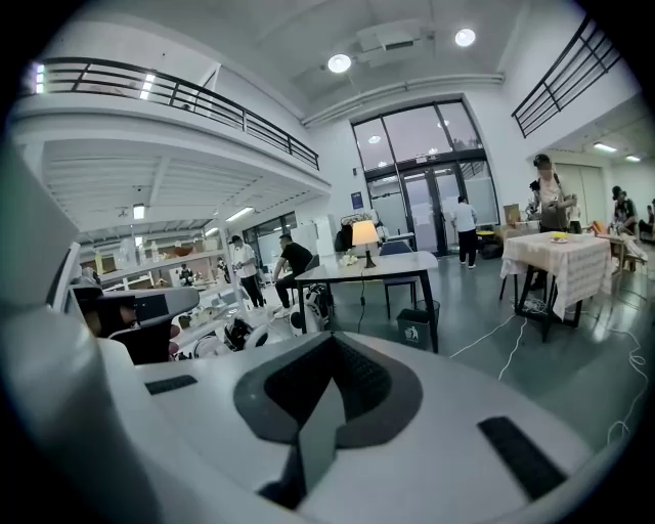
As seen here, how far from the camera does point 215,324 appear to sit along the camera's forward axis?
4.808 feet

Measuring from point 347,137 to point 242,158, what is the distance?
334.9cm

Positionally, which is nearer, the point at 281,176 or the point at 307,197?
the point at 281,176

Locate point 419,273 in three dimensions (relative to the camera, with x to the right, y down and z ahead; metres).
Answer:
(0.555, 0.103, 0.913)

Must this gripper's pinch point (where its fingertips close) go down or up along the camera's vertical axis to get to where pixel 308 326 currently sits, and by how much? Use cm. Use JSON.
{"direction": "down", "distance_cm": 65.8}

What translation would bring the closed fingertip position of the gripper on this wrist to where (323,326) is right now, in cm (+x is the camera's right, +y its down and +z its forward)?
(-8.5, 74.4, 159.1)

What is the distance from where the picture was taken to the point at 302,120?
12.495 ft

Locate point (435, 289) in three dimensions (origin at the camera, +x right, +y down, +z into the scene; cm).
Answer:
(155.0, 47.2, 205.8)

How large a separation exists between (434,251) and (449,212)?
109.8 cm

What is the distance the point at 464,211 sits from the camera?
247.4 cm

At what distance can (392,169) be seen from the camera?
3.720 m

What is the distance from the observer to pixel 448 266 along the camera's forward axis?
9.229 ft

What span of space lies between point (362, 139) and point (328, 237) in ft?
10.206

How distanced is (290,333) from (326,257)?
8.991 ft

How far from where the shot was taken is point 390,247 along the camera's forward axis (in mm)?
1952

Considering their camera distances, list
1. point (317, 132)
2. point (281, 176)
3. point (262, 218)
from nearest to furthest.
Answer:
point (281, 176) → point (317, 132) → point (262, 218)

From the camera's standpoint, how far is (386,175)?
3.834 m

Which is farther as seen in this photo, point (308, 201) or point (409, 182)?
point (308, 201)

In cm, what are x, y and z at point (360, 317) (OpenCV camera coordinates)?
(35.6, 74.3, 183.3)

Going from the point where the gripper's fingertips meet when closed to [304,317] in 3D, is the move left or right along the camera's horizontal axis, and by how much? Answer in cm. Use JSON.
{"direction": "left", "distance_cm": 25.4}

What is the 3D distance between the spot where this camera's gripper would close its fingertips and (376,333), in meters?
1.606

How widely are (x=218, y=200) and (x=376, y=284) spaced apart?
425.4cm

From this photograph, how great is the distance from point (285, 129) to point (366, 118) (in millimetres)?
2468

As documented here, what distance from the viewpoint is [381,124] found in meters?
3.577

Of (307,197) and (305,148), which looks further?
(307,197)

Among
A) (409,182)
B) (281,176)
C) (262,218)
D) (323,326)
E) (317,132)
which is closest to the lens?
(323,326)

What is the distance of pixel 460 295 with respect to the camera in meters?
1.669
